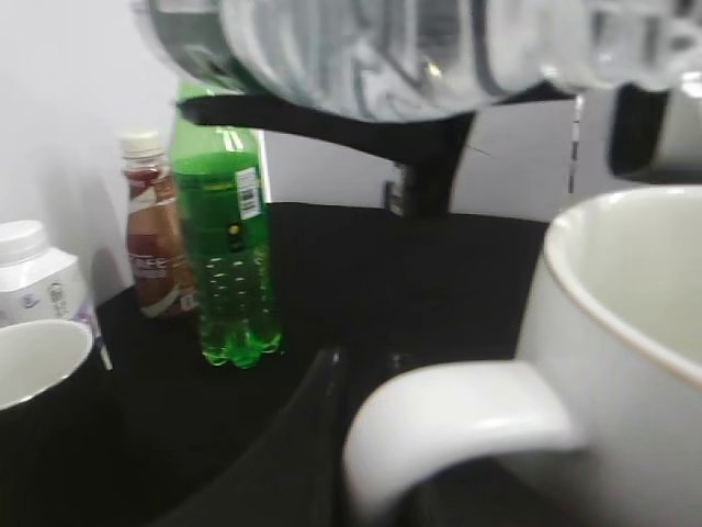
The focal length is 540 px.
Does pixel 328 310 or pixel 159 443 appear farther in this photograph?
pixel 328 310

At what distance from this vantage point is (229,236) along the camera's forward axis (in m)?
0.367

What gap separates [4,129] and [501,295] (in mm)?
425

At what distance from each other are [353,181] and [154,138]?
1.103ft

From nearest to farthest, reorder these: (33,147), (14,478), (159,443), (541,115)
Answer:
(14,478) < (159,443) < (33,147) < (541,115)

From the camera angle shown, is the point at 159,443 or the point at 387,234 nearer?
the point at 159,443

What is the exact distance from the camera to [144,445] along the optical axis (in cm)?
33.9

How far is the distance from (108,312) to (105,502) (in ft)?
0.770

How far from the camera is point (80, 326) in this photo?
307 millimetres

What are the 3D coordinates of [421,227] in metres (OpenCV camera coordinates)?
(0.085, -0.021, 0.646)

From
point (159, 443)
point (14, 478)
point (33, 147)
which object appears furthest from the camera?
point (33, 147)

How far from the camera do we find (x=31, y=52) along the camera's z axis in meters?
0.425

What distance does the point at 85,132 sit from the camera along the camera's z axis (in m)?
0.480

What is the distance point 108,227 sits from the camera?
0.513 meters

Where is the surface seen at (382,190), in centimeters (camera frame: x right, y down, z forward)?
(4.2, -7.4, 72.3)

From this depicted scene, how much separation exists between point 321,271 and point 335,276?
17 mm

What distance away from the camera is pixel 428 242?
60.4 cm

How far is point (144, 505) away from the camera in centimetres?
29.7

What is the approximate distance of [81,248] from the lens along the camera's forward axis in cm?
48.7

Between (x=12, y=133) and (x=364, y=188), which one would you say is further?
(x=364, y=188)

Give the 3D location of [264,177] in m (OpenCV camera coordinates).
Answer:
(-0.125, -0.099, 0.781)

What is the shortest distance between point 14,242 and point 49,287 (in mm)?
36

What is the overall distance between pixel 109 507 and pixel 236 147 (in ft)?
0.728
